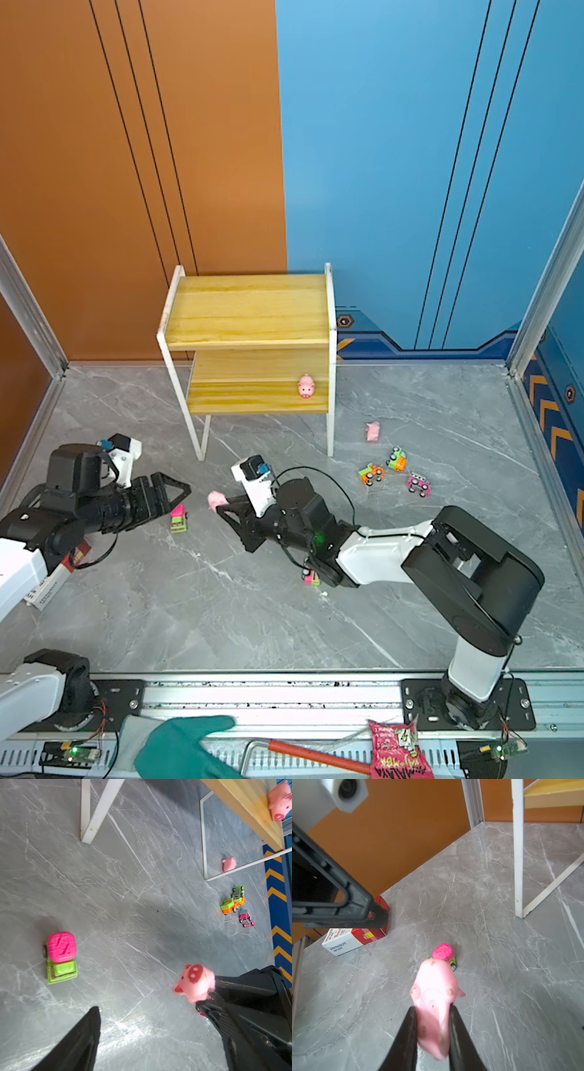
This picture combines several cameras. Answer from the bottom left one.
what's the side-to-side gap from the fingers to the pink-green truck at pixel (61, 957)
Use a full sentence.
Answer: Measured sideways from the fingers, the position of the pink-green truck at pixel (61, 957) is 10.1 centimeters to the left.
Along the approach vector, what's the offset from the TCP to the pink-green truck at pixel (61, 957)? Use a full sentence.
Answer: Depth-wise, along the approach, the pink-green truck at pixel (61, 957) lies in front of the fingers by 7.4 centimeters.
